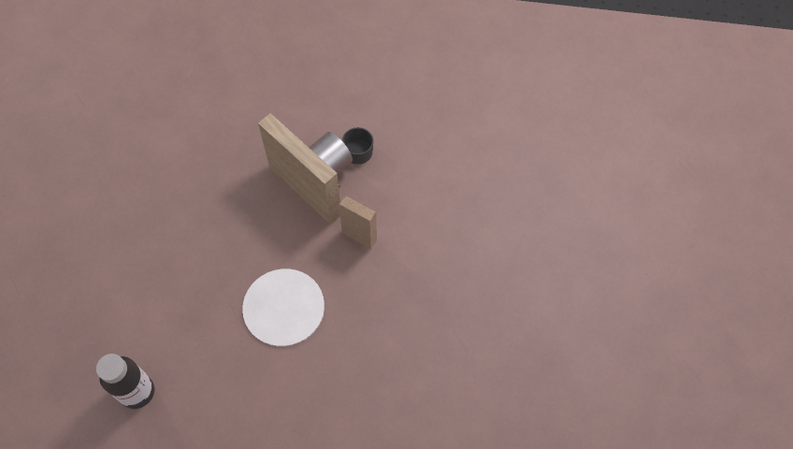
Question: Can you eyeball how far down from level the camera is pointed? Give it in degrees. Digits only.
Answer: 64

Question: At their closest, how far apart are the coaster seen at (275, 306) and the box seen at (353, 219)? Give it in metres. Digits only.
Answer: 0.075

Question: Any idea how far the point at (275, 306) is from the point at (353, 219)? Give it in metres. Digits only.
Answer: 0.150

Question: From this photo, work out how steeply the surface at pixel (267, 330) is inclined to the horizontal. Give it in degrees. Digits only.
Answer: 0

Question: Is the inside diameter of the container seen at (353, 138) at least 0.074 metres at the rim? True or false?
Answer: False.

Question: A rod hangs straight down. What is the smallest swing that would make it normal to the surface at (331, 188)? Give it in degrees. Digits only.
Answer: 90

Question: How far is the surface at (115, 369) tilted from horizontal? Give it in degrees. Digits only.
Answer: 1

